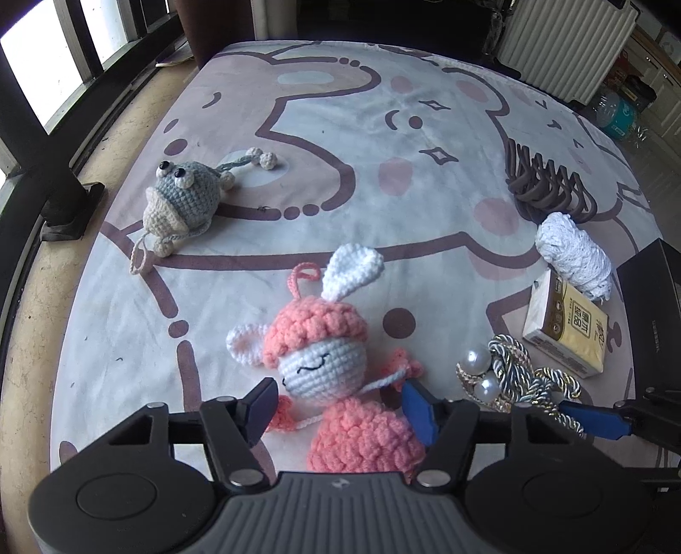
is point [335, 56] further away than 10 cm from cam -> Yes
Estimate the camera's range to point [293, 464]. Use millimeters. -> 167 mm
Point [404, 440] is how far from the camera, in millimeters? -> 132 mm
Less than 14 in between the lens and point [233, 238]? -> Yes
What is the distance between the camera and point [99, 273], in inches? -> 8.1 in
